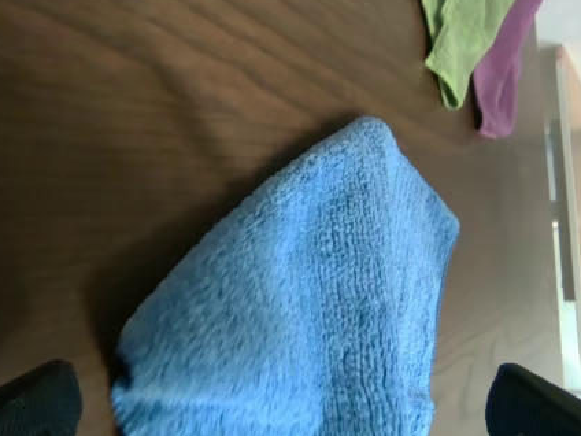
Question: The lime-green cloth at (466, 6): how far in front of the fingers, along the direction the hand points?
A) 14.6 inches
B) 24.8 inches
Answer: A

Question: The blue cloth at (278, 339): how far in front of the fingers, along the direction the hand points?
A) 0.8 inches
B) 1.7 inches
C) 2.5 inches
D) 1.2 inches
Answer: C

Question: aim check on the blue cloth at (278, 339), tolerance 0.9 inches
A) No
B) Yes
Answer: A

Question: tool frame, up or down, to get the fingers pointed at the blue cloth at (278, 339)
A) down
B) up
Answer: A

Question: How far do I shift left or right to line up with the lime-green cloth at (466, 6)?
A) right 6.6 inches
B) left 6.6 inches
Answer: A

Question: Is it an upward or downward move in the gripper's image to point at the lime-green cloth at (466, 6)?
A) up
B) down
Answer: A

